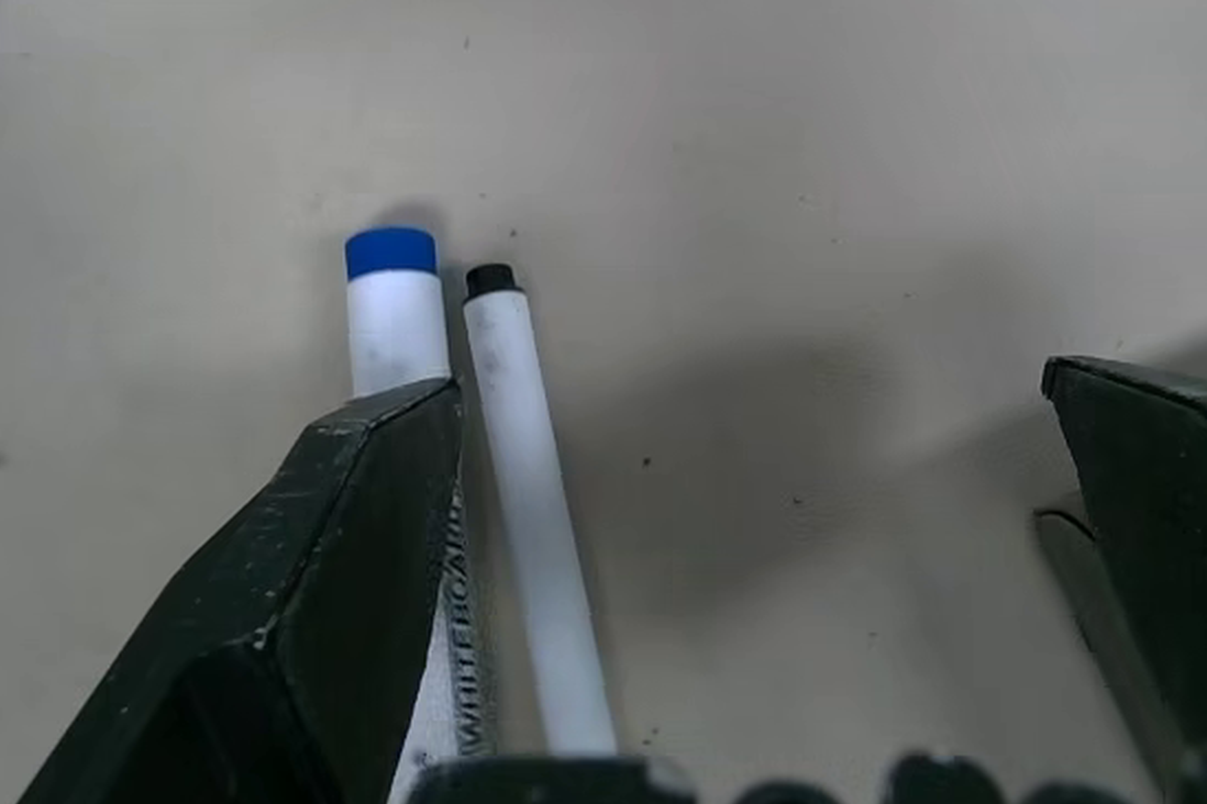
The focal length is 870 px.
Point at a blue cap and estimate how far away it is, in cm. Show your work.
Pixel: (381, 249)
Edges: (345, 255), (435, 248)
Size in pixels = sqrt((435 - 345)**2 + (255 - 248)**2) = 90 px
Actual size ~ 1.2 cm
Distance from the camera = focal length * actual size / size in pixels = 870 * 1.2 / 90 = 11.6 cm
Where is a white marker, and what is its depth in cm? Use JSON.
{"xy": [577, 721], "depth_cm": 10.8}
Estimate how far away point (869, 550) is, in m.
0.119
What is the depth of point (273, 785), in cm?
6.1
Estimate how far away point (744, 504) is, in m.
0.121
